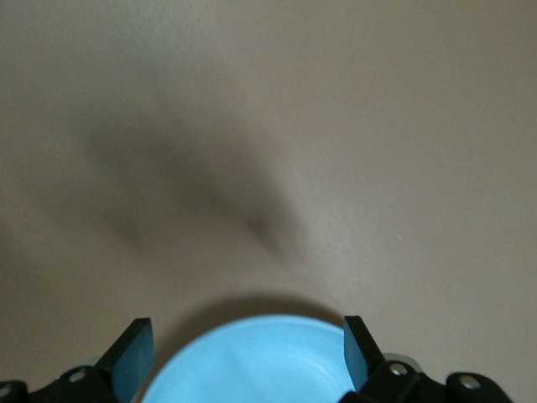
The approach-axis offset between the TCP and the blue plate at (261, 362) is 6.6 centimeters.
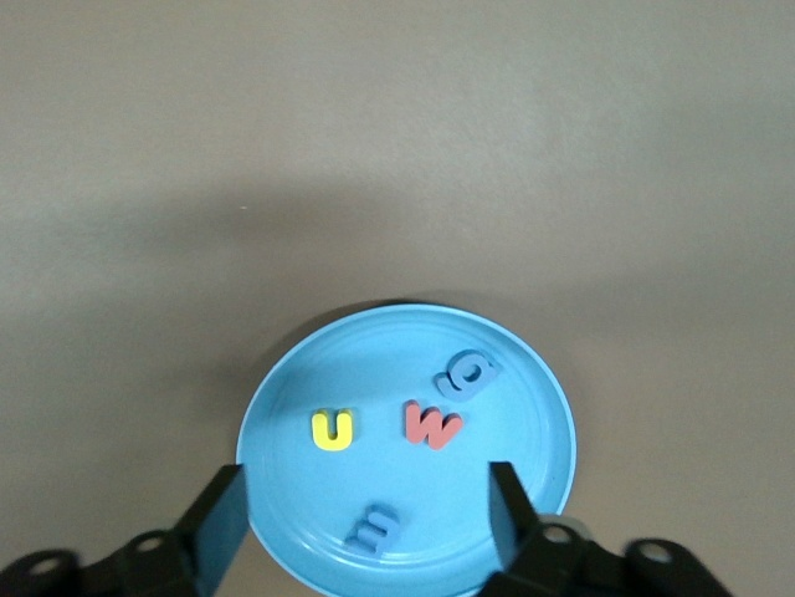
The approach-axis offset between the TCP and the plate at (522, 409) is 12.4 centimeters.
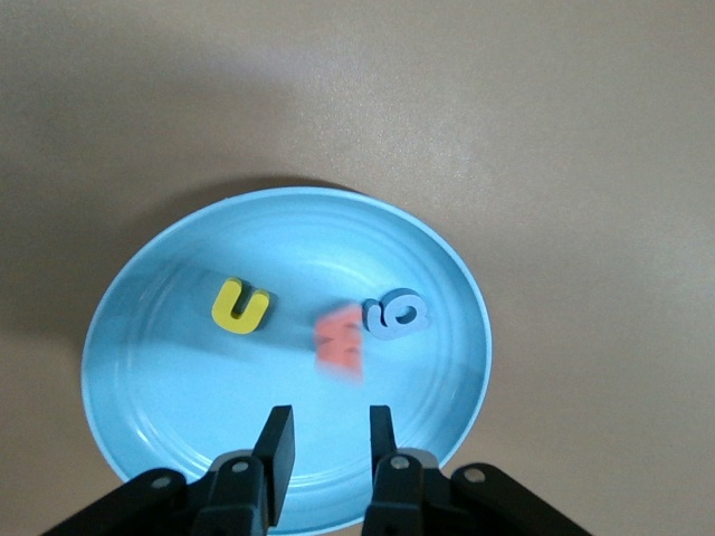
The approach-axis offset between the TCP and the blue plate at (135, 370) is 4.4 centimeters.
